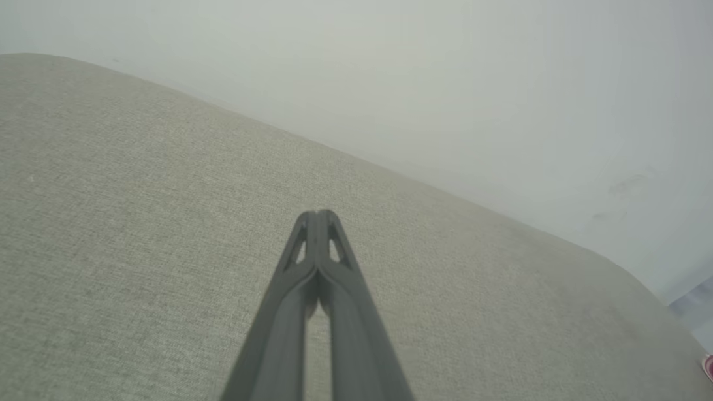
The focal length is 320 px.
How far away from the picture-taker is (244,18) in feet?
1.757

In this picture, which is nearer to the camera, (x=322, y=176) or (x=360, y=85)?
(x=322, y=176)

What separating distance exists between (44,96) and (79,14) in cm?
38.1

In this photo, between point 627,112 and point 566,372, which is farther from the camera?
point 627,112

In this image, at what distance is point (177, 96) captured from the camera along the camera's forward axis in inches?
16.27

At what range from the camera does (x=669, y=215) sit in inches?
32.05

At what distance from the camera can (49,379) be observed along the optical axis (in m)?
0.134

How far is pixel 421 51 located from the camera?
0.582m

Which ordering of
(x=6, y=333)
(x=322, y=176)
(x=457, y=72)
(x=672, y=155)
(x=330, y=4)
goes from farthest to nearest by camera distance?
(x=672, y=155)
(x=457, y=72)
(x=330, y=4)
(x=322, y=176)
(x=6, y=333)

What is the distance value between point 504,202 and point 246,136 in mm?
626

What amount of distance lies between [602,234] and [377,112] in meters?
0.679

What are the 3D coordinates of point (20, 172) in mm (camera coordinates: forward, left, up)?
(205, 243, 20)

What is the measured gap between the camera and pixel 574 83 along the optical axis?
2.062ft

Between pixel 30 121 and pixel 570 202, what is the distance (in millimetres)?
962

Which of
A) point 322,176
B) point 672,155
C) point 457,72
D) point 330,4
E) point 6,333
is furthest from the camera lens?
point 672,155

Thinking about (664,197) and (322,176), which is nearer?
(322,176)

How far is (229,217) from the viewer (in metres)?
0.259

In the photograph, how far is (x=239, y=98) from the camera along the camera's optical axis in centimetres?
61.1

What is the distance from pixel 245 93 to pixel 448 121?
409 mm

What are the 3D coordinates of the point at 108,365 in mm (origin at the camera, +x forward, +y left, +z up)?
(149, 125, -84)

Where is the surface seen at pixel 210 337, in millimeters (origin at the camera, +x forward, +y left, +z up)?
(182, 86, -81)

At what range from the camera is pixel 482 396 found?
9.34 inches

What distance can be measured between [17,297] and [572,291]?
533 millimetres
